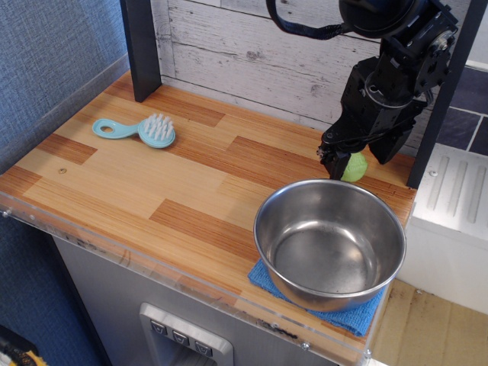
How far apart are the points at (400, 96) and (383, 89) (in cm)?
1.4
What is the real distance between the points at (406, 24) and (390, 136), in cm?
20.0
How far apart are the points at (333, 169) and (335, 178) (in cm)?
1.8
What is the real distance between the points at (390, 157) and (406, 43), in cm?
18.5
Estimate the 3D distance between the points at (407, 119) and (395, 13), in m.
0.185
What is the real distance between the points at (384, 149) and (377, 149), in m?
0.012
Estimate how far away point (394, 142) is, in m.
0.440
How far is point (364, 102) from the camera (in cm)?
39.1
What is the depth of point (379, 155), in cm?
47.2
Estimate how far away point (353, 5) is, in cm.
24.5
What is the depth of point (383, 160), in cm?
46.7
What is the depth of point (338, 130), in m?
0.406
